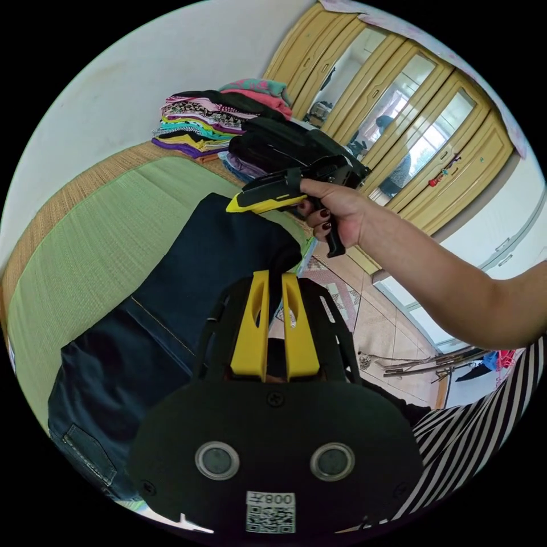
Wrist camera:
Answer this for the image: the spot at <144, 251> closer to the camera than the spot at <382, 307>?
A) Yes B) No
=> A)
Depth estimate for the spot at <384, 317>, please.
A) 0.53 m B) 1.00 m C) 1.91 m
=> C)
Tell me how far into the scene the spot at <312, 335> sits, measured from the camera.
A) 0.08 m B) 0.05 m
=> A)
